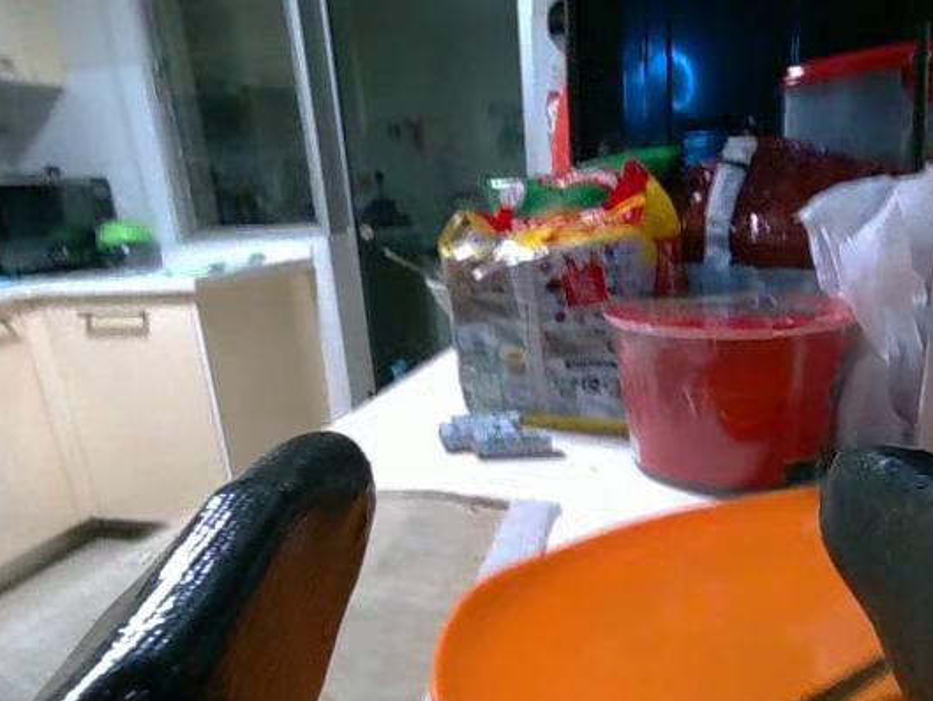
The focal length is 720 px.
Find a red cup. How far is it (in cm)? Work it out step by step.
Pixel: (729, 380)
Edges: (624, 399), (835, 387)
Size in pixels = √((835 - 624)² + (399 - 387)²) = 211 px
Real size ≈ 10.1 cm
Depth = focal length · real size / size in pixels = 720 · 10.1 / 211 = 34.5 cm
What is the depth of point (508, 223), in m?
0.473
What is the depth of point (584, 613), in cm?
23.6
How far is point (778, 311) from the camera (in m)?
0.345
